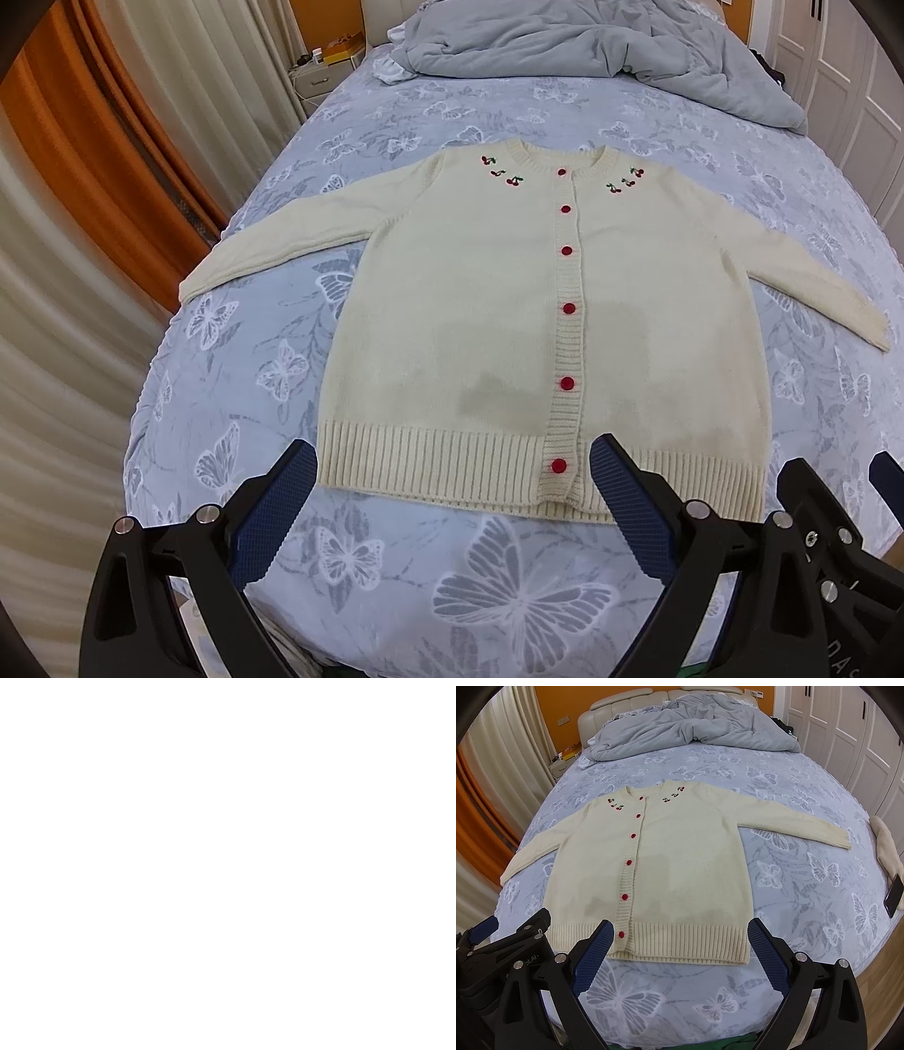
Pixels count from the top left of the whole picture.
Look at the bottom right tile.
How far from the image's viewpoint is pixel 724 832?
1.320ft

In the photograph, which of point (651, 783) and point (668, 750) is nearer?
point (651, 783)

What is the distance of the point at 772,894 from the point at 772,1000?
20.8 cm

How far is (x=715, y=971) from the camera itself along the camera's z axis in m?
0.251

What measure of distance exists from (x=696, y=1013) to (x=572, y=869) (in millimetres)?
428

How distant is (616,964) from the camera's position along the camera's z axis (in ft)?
0.880

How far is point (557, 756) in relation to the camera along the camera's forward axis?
126.7cm

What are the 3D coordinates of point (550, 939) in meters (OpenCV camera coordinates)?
(-0.297, 0.150, 0.291)

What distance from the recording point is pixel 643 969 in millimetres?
263

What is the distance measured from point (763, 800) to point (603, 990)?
635 mm

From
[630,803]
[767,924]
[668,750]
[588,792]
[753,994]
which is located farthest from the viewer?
[668,750]

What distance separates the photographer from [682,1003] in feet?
0.743

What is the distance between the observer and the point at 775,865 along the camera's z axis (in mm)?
344

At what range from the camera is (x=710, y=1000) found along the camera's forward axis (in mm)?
225

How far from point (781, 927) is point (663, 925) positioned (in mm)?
221

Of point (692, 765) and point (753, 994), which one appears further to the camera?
point (692, 765)

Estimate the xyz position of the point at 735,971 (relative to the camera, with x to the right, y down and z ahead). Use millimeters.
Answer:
(93, 164, 246)
